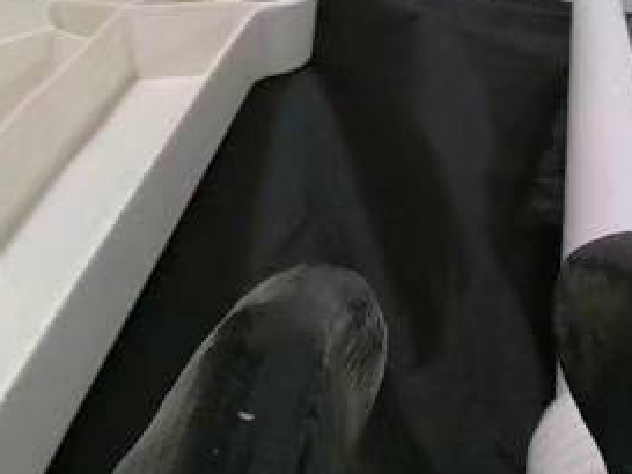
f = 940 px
What's the straight distance from the spot at pixel (x=197, y=412) over to the spot at pixel (x=290, y=45) (inches)? -> 14.0 in
So how far away from us is the spot at pixel (x=269, y=42) in this picture (inches)? -> 15.9 in
What is the depth value of the spot at pixel (x=165, y=188) (inches)? -> 11.2 in
The spot at pixel (x=357, y=54) is how far from the camera (inches)? -> 17.7 in
How far do you reckon the spot at pixel (x=165, y=188) is from the spot at pixel (x=195, y=181) (inches)? -> 1.2 in
Is the spot at pixel (x=100, y=84) less than 6.7 in out from the lens? (Y/N) -> N
